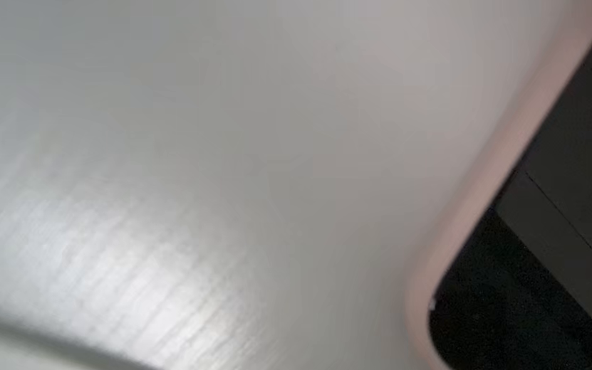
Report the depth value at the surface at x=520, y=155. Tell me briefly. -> 7.6 cm, roughly.
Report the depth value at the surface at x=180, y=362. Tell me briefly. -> 8.9 cm, roughly.
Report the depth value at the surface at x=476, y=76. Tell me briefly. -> 7.6 cm, roughly.
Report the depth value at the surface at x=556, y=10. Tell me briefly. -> 7.3 cm, roughly.
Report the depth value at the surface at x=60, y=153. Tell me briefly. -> 8.5 cm, roughly.
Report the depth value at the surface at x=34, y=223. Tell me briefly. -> 8.7 cm, roughly.
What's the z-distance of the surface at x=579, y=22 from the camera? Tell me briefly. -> Roughly 7.3 cm from the viewpoint.
